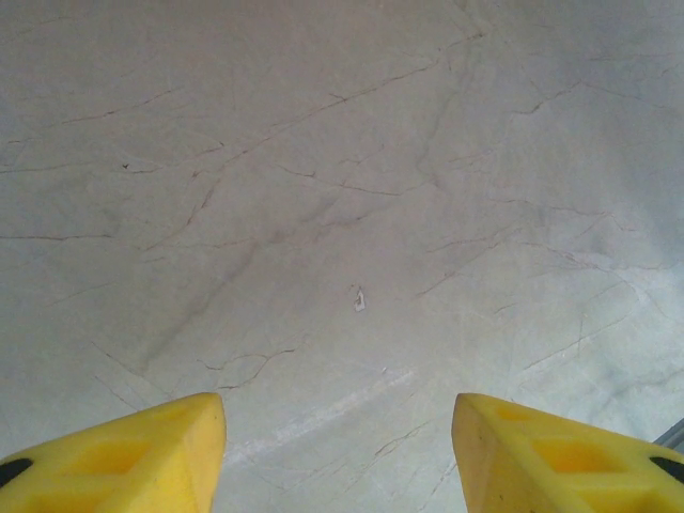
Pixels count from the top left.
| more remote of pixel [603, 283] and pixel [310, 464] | pixel [603, 283] |
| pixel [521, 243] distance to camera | 0.235 m |
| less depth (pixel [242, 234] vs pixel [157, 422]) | pixel [157, 422] |
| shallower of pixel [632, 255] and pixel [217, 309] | pixel [217, 309] |
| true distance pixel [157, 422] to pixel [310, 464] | 0.123 m |
